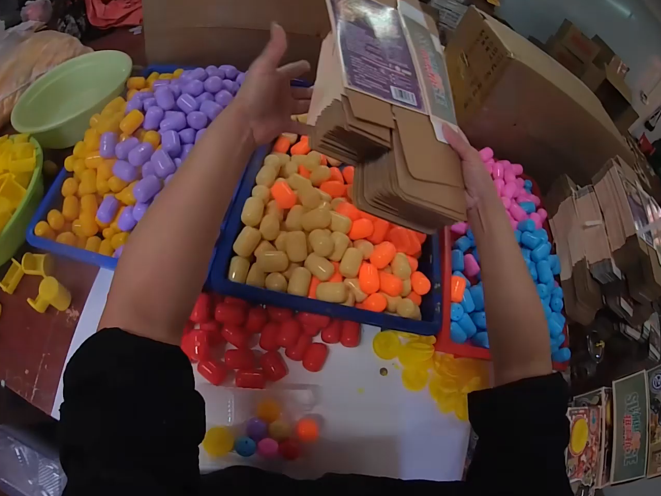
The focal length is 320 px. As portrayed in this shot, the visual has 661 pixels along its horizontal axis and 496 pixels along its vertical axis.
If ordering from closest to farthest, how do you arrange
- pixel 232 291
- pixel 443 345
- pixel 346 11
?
pixel 346 11, pixel 232 291, pixel 443 345

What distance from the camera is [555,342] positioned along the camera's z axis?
1.670 feet

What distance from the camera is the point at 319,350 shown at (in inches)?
18.80

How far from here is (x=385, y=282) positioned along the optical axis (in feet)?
1.61

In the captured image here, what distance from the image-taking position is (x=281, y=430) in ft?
1.26

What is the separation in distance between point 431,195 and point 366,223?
8.10 inches

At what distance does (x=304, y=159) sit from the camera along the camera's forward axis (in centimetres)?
63.3

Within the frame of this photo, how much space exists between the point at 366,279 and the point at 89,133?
590mm

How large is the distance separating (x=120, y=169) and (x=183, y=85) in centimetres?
20.7

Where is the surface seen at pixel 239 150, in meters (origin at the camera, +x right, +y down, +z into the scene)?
(-0.084, -0.093, 0.283)

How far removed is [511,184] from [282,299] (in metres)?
0.62

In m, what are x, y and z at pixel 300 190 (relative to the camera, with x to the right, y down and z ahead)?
(-0.051, -0.099, 0.539)

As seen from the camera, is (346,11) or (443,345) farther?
(443,345)

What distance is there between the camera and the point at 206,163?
25.9 centimetres

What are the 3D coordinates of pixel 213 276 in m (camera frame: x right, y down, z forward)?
(-0.169, 0.041, 0.439)

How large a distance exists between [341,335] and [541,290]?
1.383ft

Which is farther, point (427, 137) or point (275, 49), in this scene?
point (427, 137)

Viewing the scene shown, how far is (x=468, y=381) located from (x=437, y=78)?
50.0 centimetres

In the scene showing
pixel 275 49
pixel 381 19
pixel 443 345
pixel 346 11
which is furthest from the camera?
pixel 443 345

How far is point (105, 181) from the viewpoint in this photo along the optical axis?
0.45 metres

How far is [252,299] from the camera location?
0.46 metres

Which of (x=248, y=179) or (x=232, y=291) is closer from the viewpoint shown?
(x=232, y=291)

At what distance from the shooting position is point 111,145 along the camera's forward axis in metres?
0.43
